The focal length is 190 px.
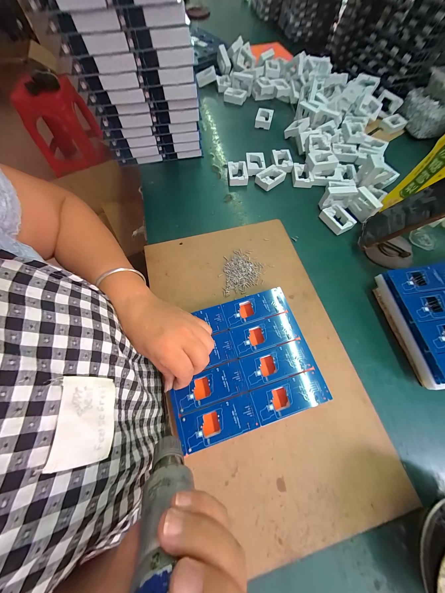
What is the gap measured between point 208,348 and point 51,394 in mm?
141

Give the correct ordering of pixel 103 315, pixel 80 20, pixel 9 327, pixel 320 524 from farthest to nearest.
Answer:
pixel 80 20, pixel 320 524, pixel 103 315, pixel 9 327

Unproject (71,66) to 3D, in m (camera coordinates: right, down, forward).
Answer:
(-0.225, -0.344, 0.285)

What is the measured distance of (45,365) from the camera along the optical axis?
13.6cm

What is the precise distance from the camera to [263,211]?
382 mm

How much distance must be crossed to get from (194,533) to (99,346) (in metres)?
0.141

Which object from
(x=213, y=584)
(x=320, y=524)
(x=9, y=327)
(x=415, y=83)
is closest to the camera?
(x=213, y=584)

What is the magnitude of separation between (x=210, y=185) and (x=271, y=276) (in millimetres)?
244

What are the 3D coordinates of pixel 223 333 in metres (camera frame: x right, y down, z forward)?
(0.002, 0.051, 0.268)

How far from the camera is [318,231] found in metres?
0.368

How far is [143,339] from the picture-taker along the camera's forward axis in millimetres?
209

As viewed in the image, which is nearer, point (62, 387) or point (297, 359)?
point (62, 387)

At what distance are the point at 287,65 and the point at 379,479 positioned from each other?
0.885 metres

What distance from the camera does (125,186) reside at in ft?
3.583

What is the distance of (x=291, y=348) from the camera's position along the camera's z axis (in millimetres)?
260

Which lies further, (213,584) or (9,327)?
(9,327)

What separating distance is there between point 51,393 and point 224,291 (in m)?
0.231

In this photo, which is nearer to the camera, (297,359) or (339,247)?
(297,359)

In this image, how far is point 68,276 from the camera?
17.4 cm

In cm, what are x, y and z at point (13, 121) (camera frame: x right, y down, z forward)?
(-127.8, -107.3, 116.8)

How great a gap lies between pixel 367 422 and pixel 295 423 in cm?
9.3

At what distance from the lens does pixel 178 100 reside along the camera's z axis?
1.110ft

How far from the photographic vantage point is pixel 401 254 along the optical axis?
338mm
